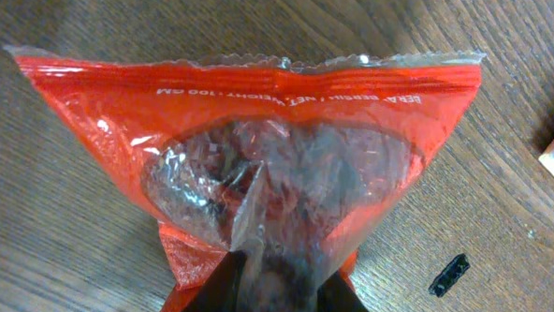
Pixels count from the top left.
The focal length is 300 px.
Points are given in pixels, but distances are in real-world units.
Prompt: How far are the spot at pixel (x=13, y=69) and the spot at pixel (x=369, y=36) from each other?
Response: 11.6 cm.

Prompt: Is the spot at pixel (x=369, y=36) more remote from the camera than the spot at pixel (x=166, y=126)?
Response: Yes.

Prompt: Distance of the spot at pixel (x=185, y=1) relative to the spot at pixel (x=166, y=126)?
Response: 4.2 cm.

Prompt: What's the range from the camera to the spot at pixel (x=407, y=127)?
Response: 9.3 cm.

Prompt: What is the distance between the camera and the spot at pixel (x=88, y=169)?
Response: 10.5 cm.

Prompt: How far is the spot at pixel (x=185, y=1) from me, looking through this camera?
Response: 9.5 cm.

